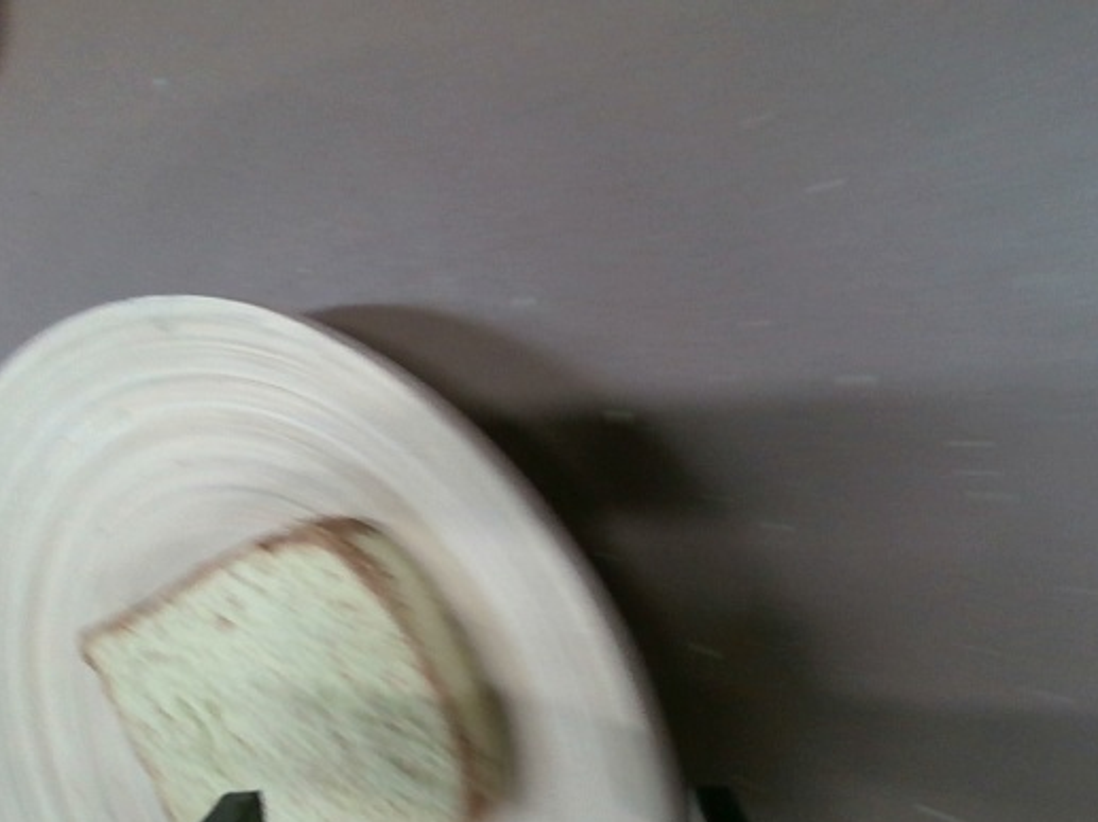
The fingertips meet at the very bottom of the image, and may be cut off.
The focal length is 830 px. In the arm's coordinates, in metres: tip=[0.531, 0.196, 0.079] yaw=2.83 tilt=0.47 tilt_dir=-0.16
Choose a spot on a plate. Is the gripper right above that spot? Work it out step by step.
Plate: pixel (551, 617)
Going straight down, the gripper lands at: (577, 715)
Error right in the image ≈ -0.007 m
Error up in the image ≈ 0.025 m
Image right, in the arm's axes = (cos(yaw), sin(yaw)) = (cos(2.83), sin(2.83)) = (-0.952, 0.307)
Image up, in the arm's axes = (-sin(yaw), cos(yaw)) = (-0.307, -0.952)
Move = error right × image right + error up × image up = -0.007 × (-0.952, 0.307) + 0.025 × (-0.307, -0.952) = (-0.001, -0.026) m
Target = tip + move = (0.531, 0.196) + (-0.001, -0.026) = (0.530, 0.170) m
Distance to move = √((-0.001)² + (-0.026)²) = 0.026 m
Lined up (within 0.02 m)? 0.026 ≥ 0.02, so no
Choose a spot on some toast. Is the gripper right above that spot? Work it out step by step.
Toast: pixel (306, 733)
Going straight down, the gripper lands at: (577, 715)
Error right in the image ≈ -0.096 m
Error up in the image ≈ -0.028 m
Image right, in the arm's axes = (cos(yaw), sin(yaw)) = (cos(2.83), sin(2.83)) = (-0.952, 0.307)
Image up, in the arm's axes = (-sin(yaw), cos(yaw)) = (-0.307, -0.952)
Move = error right × image right + error up × image up = -0.096 × (-0.952, 0.307) + (-0.028) × (-0.307, -0.952) = (0.100, -0.003) m
Target = tip + move = (0.531, 0.196) + (0.100, -0.003) = (0.631, 0.193) m
Distance to move = √(0.100² + (-0.003)²) = 0.100 m
Lined up (within 0.02 m)? 0.100 ≥ 0.02, so no
